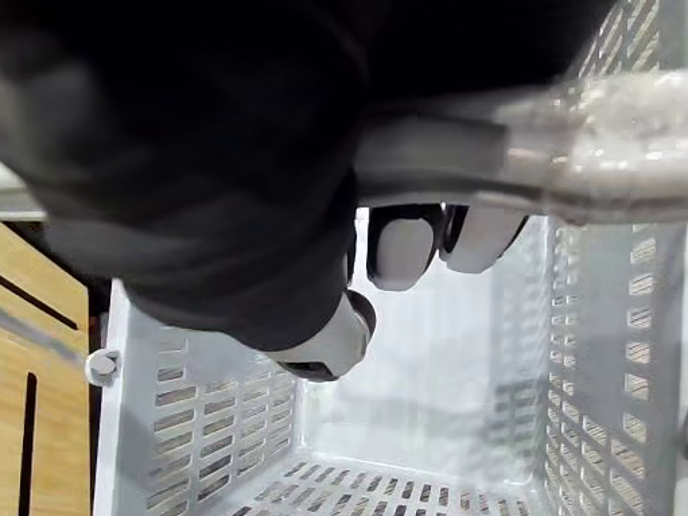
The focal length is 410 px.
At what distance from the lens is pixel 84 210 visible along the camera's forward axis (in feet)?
0.167

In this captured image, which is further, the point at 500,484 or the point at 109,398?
the point at 500,484

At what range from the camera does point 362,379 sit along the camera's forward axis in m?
0.358

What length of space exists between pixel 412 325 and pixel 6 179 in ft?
1.034

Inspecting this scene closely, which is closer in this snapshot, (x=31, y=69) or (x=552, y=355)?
(x=31, y=69)

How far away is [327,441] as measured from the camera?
1.179 ft

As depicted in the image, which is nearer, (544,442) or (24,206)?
(24,206)

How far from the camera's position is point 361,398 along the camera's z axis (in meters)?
0.357

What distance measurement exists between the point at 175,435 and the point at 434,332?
0.218 m

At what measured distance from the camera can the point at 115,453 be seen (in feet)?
0.646

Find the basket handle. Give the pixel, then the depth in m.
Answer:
(587,138), 0.055 m

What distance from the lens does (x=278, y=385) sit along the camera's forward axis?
0.339 m

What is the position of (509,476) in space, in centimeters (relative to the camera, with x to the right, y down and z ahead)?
(13.1, 17.3, 31.8)

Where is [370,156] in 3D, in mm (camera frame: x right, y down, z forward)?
(4, -15, 62)

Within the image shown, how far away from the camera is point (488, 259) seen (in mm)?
118

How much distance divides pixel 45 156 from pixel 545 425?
34.4 centimetres

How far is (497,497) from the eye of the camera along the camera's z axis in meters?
0.294

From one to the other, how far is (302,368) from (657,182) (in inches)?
2.97
